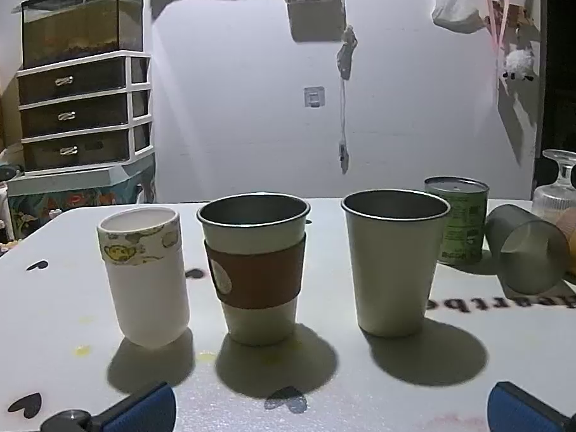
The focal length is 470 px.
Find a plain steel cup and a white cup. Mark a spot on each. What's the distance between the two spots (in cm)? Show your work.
Plain steel cup: pixel (396, 260), depth ~ 33.1 cm
White cup: pixel (147, 276), depth ~ 31.5 cm
Offset across the image ~ 17.5 cm
Depth offset = 33.1 - 31.5 = 1.6 cm
Distance = sqrt(offset across the image**2 + depth offset**2) = sqrt(17.5**2 + 1.6**2) = 17.6 cm
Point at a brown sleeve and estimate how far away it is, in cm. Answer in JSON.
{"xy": [257, 276], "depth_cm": 32.3}
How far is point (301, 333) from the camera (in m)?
0.37
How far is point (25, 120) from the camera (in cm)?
98.3
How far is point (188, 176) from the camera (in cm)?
128.9
